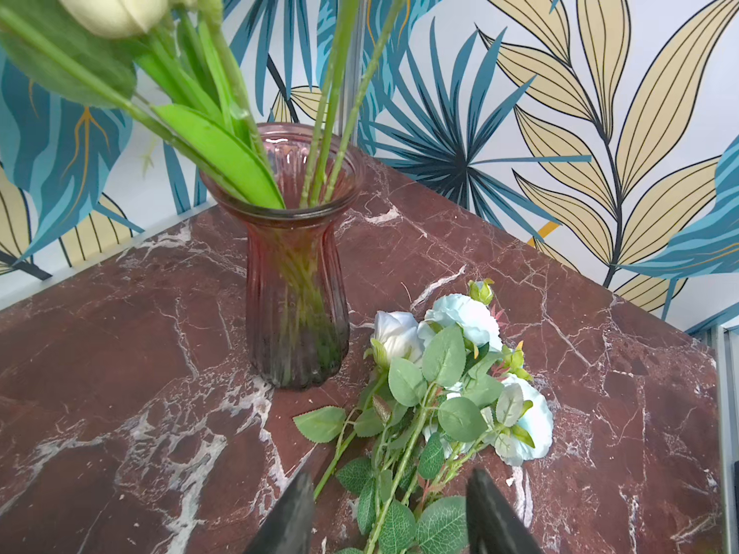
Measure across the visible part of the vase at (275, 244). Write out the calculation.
Actual size ≈ 21.3 cm
Edges: (265, 379), (285, 124)
Size in pixels = √((285 - 265)² + (379 - 124)²) = 256 px
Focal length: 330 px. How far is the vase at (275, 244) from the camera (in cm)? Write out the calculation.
Distance = focal length × actual size / size in pixels = 330 × 21.3 / 256 = 27.5 cm
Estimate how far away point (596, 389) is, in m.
0.410
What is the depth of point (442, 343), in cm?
28.8
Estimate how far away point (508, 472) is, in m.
0.331
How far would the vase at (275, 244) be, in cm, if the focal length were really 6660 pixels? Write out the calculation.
Distance = focal length × actual size / size in pixels = 6660 × 21.3 / 256 = 554.1 cm
